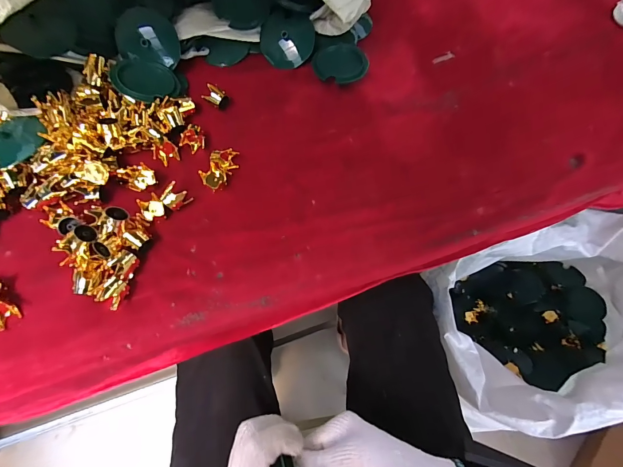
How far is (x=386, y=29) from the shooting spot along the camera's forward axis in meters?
0.470

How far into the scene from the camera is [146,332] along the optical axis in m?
0.309

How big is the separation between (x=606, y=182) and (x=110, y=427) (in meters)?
1.290

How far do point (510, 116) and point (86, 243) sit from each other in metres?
0.517

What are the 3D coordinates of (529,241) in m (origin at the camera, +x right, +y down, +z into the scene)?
(0.362, 0.014, 0.526)

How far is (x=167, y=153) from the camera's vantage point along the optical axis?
378mm

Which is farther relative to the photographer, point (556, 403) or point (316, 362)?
point (316, 362)

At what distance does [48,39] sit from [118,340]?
36.8cm

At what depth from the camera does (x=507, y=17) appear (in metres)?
0.485

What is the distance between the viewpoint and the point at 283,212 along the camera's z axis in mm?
358

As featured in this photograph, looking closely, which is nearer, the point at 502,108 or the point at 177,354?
the point at 177,354

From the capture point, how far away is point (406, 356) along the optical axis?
0.392m

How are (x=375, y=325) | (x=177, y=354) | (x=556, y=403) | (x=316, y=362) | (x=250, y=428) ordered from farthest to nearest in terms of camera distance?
(x=316, y=362), (x=556, y=403), (x=375, y=325), (x=177, y=354), (x=250, y=428)

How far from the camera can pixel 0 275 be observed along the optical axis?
1.063 ft

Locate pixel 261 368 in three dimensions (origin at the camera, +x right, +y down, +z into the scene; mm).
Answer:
(-65, 174, 407)

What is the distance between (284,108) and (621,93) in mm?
450

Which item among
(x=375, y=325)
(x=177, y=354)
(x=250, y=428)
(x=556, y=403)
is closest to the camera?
(x=250, y=428)

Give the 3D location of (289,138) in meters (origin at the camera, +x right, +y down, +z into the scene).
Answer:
(-0.028, -0.120, 0.400)

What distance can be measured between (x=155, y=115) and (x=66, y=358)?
0.920 ft

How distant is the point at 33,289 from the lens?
1.055 ft

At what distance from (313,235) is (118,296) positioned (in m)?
0.204

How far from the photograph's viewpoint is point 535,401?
46.9 centimetres

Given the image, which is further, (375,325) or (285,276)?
(375,325)
